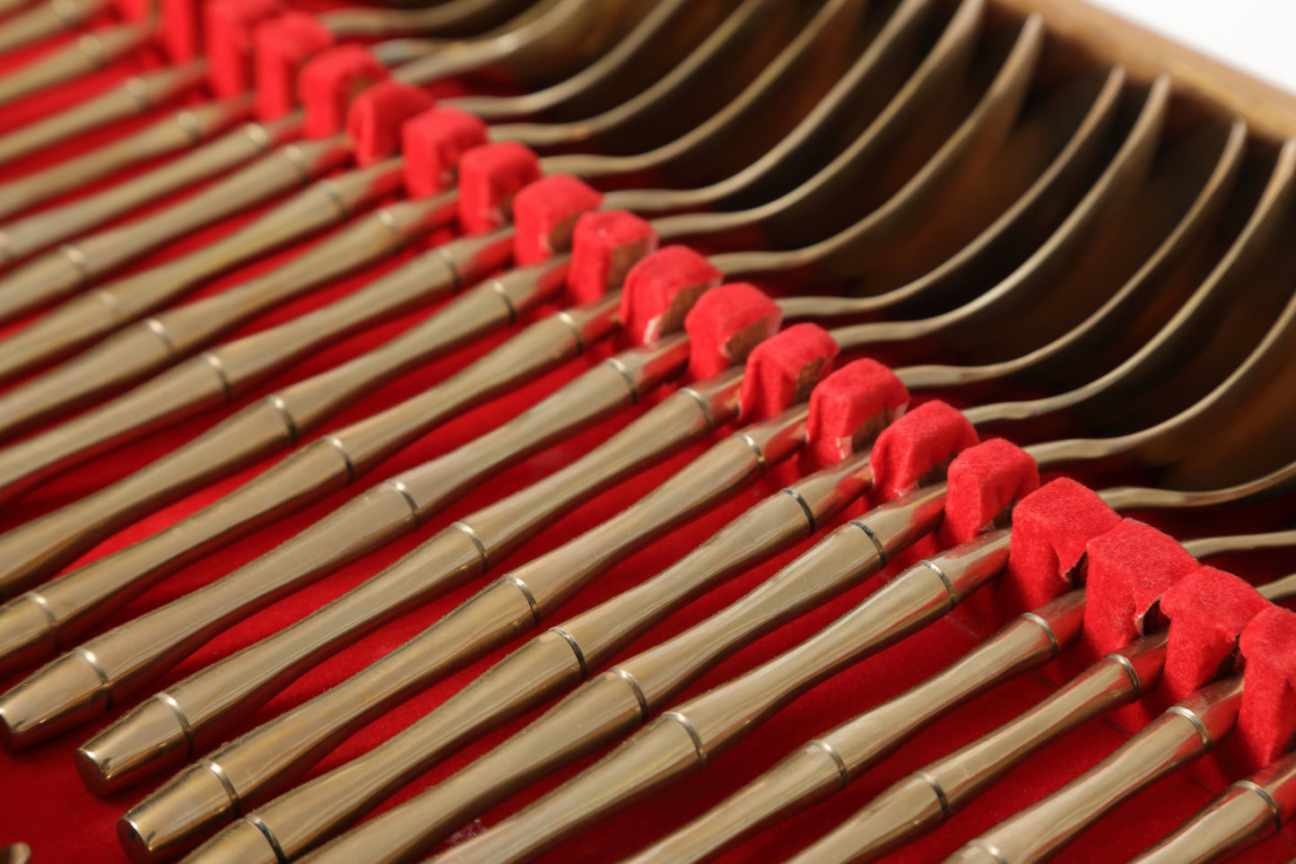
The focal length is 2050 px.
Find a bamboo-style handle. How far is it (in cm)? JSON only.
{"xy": [382, 604], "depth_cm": 27.9}
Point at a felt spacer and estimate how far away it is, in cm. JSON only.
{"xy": [1129, 581], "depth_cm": 27.2}
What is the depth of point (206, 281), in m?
0.34
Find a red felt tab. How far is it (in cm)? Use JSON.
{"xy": [1205, 627], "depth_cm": 26.5}
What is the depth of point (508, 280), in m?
0.33
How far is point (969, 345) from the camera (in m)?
0.34
